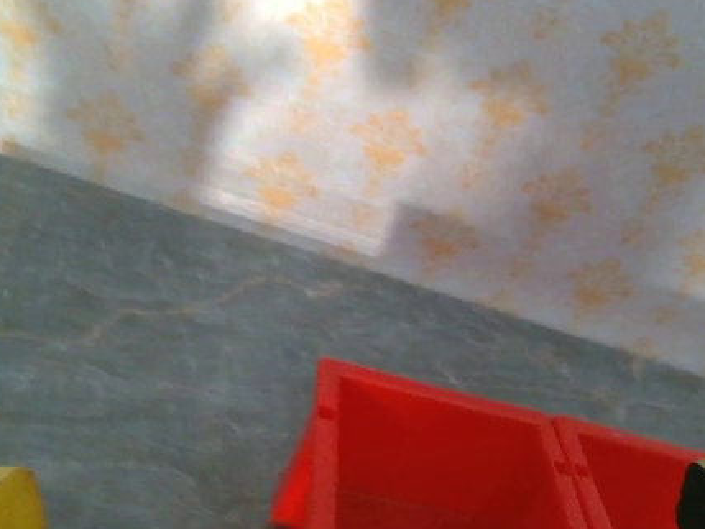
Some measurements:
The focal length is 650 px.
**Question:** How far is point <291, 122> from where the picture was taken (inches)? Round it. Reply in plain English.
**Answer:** Point <291, 122> has a depth from the camera of 19 in.

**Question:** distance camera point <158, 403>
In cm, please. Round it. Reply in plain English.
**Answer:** Seen from the camera, point <158, 403> lies at a depth of 35 cm.

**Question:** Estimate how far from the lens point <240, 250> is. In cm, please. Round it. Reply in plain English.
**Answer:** Point <240, 250> appears at a camera distance of 49 cm.

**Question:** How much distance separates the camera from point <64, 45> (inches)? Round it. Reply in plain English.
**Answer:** In this image, the depth of point <64, 45> is roughly 19 in.

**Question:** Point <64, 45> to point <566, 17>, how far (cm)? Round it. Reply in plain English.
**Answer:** Measured in 3D, the distance from point <64, 45> to point <566, 17> is 36 cm.

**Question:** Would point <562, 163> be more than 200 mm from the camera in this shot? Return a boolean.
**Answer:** True

